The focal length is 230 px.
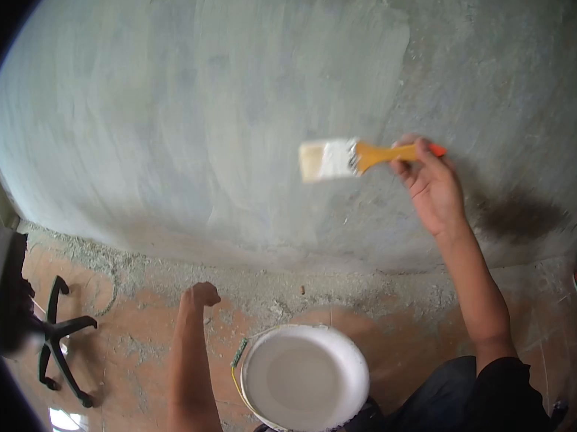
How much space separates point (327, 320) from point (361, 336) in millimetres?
129

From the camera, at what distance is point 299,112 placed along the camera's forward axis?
15.14 inches

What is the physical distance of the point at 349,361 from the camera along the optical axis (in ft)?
1.534

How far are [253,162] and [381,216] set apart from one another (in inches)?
14.03

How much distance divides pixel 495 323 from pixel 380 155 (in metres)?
0.312

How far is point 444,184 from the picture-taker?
217 mm

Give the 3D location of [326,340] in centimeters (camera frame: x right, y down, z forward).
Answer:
(8.5, 31.2, 50.2)

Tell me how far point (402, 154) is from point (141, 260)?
96.3cm

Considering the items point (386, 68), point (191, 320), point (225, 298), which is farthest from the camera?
point (225, 298)

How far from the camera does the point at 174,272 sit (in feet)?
2.550

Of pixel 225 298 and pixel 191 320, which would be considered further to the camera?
pixel 225 298

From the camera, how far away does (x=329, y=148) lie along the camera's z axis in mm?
282

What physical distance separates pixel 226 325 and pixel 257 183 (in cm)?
47.1

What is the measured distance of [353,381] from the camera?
44.3 cm

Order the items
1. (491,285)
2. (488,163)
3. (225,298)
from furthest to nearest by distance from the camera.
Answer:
(225,298)
(488,163)
(491,285)

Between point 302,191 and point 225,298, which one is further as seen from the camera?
point 225,298

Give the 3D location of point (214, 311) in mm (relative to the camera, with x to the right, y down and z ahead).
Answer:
(-256, 317, 693)

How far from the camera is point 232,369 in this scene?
0.406m

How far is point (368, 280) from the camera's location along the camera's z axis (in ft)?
2.618

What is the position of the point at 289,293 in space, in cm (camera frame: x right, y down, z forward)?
(-0.3, 26.9, 76.5)

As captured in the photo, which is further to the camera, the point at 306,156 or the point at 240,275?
the point at 240,275

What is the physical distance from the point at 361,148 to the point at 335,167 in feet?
0.140

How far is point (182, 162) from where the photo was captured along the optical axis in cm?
47.5
